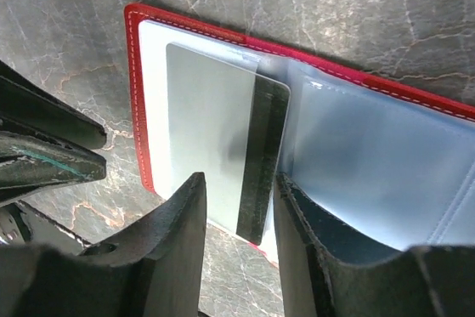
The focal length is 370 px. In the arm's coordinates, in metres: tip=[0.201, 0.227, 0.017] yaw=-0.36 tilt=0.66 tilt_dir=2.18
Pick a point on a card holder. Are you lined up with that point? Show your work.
Card holder: at (424, 168)
Going straight down, the gripper lands at: (252, 167)
Offset right in the image ~ 0.063 m
Offset up in the image ~ 0.023 m
Image right, in the arm's axes = (cos(yaw), sin(yaw)) = (cos(-0.36), sin(-0.36)) = (0.936, -0.352)
Image up, in the arm's axes = (-sin(yaw), cos(yaw)) = (0.352, 0.936)
Move = offset right * image right + offset up * image up = 0.063 * (0.936, -0.352) + 0.023 * (0.352, 0.936) = (0.067, -0.001) m
New position = tip + move = (0.201, 0.227) + (0.067, -0.001) = (0.268, 0.226) m
Distance to move = sqrt(0.067**2 + (-0.001)**2) = 0.067 m
Lined up (within 0.02 m)? 0.067 >= 0.02, so no
